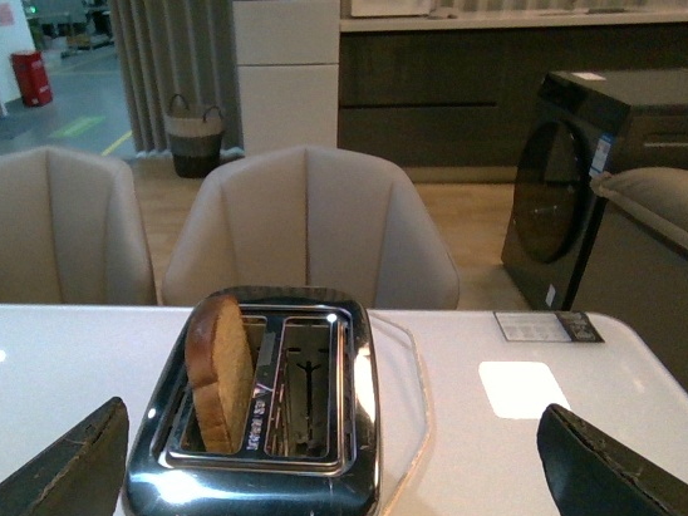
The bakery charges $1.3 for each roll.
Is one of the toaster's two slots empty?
Yes, the right one.

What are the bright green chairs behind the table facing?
The chairs are beige, not green.

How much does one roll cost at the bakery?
One roll costs $1.3.

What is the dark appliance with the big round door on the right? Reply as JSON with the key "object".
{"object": "washing machine"}

Which way is the toaster at pixel x=255, y=496 from the fingertips, left or right, and how far (inches)? Digits only. Use signs: + is left.
+1.1

